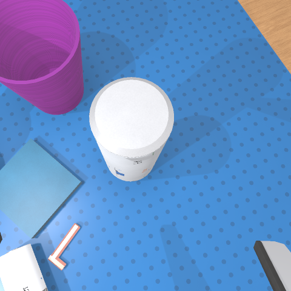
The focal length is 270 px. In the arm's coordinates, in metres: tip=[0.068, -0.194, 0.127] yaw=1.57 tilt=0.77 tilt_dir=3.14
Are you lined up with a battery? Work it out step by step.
Battery: at (20, 270)
Where the gripper would land if lowered straight down: (128, 223)
Error right in the image ~ -0.094 m
Error up in the image ~ -0.042 m
Image right, in the arm's axes = (cos(yaw), sin(yaw)) = (cos(1.57), sin(1.57)) = (0.001, 1.000)
Image up, in the arm's axes = (-sin(yaw), cos(yaw)) = (-1.000, 0.001)
Move = error right * image right + error up * image up = -0.094 * (0.001, 1.000) + (-0.042) * (-1.000, 0.001) = (0.042, -0.094) m
Target = tip + move = (0.068, -0.194) + (0.042, -0.094) = (0.110, -0.288) m
Distance to move = sqrt(0.042**2 + (-0.094)**2) = 0.103 m
Lined up (within 0.02 m)? 0.103 >= 0.02, so no
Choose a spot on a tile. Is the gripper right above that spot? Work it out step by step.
Tile: at (31, 188)
Where the gripper would land if lowered straight down: (128, 223)
Error right in the image ~ -0.100 m
Error up in the image ~ 0.032 m
Image right, in the arm's axes = (cos(yaw), sin(yaw)) = (cos(1.57), sin(1.57)) = (0.001, 1.000)
Image up, in the arm's axes = (-sin(yaw), cos(yaw)) = (-1.000, 0.001)
Move = error right * image right + error up * image up = -0.100 * (0.001, 1.000) + 0.032 * (-1.000, 0.001) = (-0.032, -0.100) m
Target = tip + move = (0.068, -0.194) + (-0.032, -0.100) = (0.036, -0.294) m
Distance to move = sqrt((-0.032)**2 + (-0.100)**2) = 0.105 m
Lined up (within 0.02 m)? 0.105 >= 0.02, so no
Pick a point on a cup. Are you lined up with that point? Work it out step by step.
Cup: at (32, 51)
Where the gripper would land if lowered straight down: (128, 223)
Error right in the image ~ -0.105 m
Error up in the image ~ 0.173 m
Image right, in the arm's axes = (cos(yaw), sin(yaw)) = (cos(1.57), sin(1.57)) = (0.001, 1.000)
Image up, in the arm's axes = (-sin(yaw), cos(yaw)) = (-1.000, 0.001)
Move = error right * image right + error up * image up = -0.105 * (0.001, 1.000) + 0.173 * (-1.000, 0.001) = (-0.173, -0.105) m
Target = tip + move = (0.068, -0.194) + (-0.173, -0.105) = (-0.105, -0.299) m
Distance to move = sqrt((-0.173)**2 + (-0.105)**2) = 0.202 m
Lined up (within 0.02 m)? 0.202 >= 0.02, so no
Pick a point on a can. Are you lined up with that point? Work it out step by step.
Can: at (131, 125)
Where the gripper would land if lowered straight down: (128, 223)
Error right in the image ~ 0.000 m
Error up in the image ~ 0.061 m
Image right, in the arm's axes = (cos(yaw), sin(yaw)) = (cos(1.57), sin(1.57)) = (0.001, 1.000)
Image up, in the arm's axes = (-sin(yaw), cos(yaw)) = (-1.000, 0.001)
Move = error right * image right + error up * image up = 0.000 * (0.001, 1.000) + 0.061 * (-1.000, 0.001) = (-0.061, 0.000) m
Target = tip + move = (0.068, -0.194) + (-0.061, 0.000) = (0.007, -0.194) m
Distance to move = sqrt((-0.061)**2 + 0.000**2) = 0.061 m
Lined up (within 0.02 m)? 0.061 >= 0.02, so no
